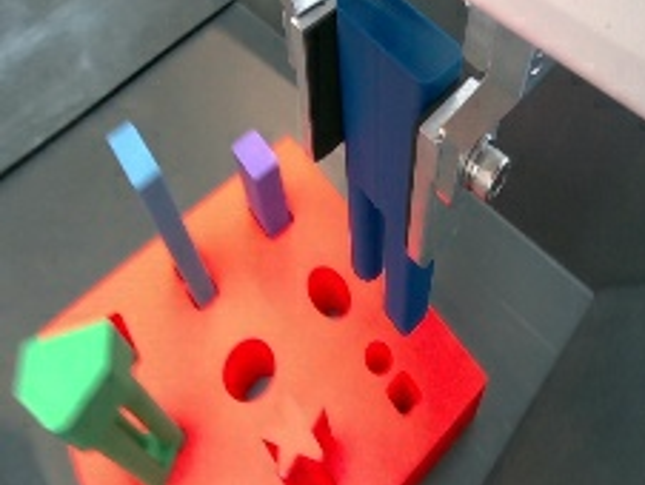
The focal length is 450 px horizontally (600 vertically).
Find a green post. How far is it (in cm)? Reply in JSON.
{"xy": [81, 386], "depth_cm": 19.2}
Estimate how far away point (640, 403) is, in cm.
26.1
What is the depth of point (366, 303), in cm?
31.7
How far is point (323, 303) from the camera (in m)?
0.365
